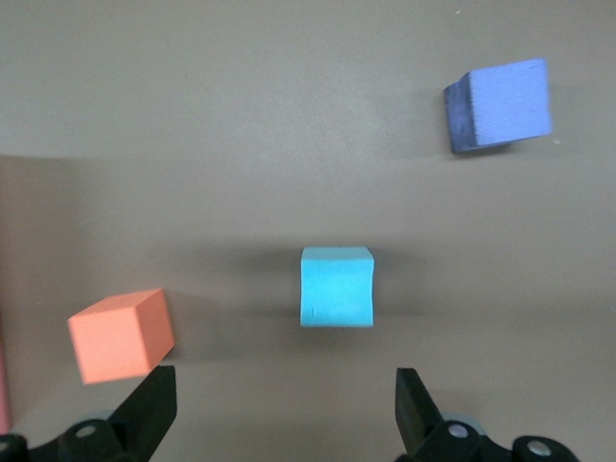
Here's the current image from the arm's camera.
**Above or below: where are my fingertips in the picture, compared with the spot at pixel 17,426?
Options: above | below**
above

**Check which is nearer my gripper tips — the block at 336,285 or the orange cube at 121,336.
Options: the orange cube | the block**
the block

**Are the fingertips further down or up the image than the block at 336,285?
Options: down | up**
down

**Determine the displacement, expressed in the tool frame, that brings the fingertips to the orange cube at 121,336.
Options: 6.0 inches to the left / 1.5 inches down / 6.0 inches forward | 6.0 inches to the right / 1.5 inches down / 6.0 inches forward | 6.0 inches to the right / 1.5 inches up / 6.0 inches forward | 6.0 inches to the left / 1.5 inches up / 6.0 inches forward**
6.0 inches to the left / 1.5 inches down / 6.0 inches forward

